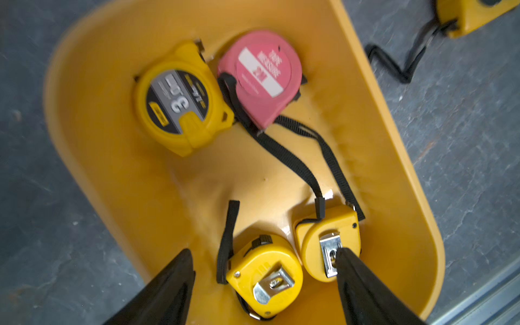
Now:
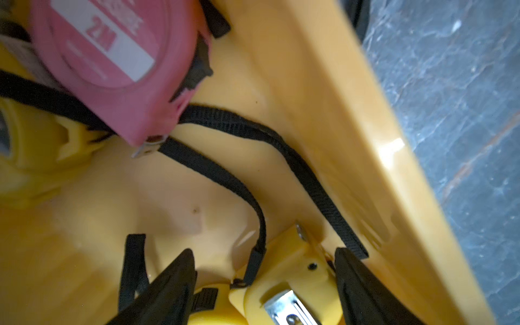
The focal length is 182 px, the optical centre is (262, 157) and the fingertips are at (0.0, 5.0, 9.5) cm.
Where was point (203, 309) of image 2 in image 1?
[266, 243]
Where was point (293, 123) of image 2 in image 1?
[330, 130]
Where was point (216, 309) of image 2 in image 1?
[274, 243]
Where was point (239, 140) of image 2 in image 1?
[298, 136]
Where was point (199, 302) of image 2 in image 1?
[262, 240]
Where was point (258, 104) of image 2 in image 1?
[310, 119]
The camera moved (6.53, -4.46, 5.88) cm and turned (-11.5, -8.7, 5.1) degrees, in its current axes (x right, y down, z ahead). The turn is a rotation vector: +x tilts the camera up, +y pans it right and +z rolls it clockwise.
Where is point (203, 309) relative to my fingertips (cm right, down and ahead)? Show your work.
In image 1: (266, 243)
Lens distortion: small
Corrected for the turn = (266, 243) rotated by (11.5, 8.7, -5.1) degrees = (298, 201)
Shift in y = 201 - 309 = -108 px
Pixels from centre = 201 - 157 = 44 px
Depth = (focal length * move down - pixels from centre * move ahead) / shift = (182 * (-4.46) - 44 * 5.88) / (-108) = (-811.72 - 258.72) / (-108) = -1070.44 / (-108) = 9.9 cm
Right of the camera ~ -3.2 cm
Down from the camera ~ 7.8 cm
From the fingertips = (right, down, depth) - fingertips = (-3.2, 7.8, 9.9) - (0.0, 5.0, 9.5) = (-3.2, 2.8, 0.4) cm
Is that point where the fingertips would close? no
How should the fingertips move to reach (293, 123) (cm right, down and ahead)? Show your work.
In image 1: (330, 130)
Lens distortion: small
Corrected for the turn = (330, 130) rotated by (11.5, 8.7, -5.1) degrees = (364, 79)
Shift in x = 364 - 293 = 71 px
Pixels from centre = 364 - 262 = 102 px
Depth = (focal length * move right - pixels from centre * move ahead) / shift = (182 * 6.53 - 102 * 5.88) / 71 = (1188.46 - 599.76) / 71 = 588.7 / 71 = 8.3 cm
Right of the camera = (x - centre x) * depth / focal length = (293 - 262) * 8.3 / 182 = 1.4 cm
Down from the camera = (y - centre y) * depth / focal length = (123 - 157) * 8.3 / 182 = -1.6 cm
From the fingertips = (right, down, depth) - fingertips = (1.4, -1.6, 8.3) - (0.0, 5.0, 9.5) = (1.4, -6.6, -1.2) cm
Is that point where the fingertips would close? no
